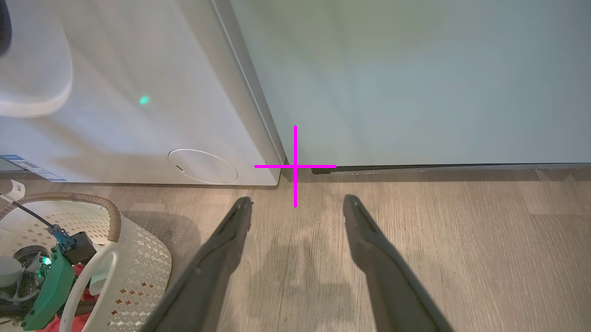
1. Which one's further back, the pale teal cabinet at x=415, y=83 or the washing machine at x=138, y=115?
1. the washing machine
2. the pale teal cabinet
1. the washing machine
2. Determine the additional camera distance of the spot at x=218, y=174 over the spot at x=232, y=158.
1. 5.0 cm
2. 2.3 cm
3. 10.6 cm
1. 5.0 cm
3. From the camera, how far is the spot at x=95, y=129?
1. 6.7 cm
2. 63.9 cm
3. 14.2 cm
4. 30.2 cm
4. 30.2 cm
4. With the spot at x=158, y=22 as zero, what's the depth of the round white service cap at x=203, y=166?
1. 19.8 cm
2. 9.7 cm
1. 19.8 cm
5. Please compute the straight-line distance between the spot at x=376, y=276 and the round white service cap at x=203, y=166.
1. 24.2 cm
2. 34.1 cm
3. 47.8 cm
2. 34.1 cm
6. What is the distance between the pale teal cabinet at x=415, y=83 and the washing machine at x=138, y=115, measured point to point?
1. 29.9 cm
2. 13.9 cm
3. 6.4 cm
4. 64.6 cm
1. 29.9 cm
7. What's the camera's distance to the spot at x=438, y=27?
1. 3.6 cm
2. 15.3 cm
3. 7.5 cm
2. 15.3 cm
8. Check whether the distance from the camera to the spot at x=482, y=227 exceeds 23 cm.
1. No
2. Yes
2. Yes
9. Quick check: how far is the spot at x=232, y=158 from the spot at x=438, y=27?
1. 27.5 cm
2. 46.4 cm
1. 27.5 cm
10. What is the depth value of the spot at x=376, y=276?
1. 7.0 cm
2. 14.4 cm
1. 7.0 cm
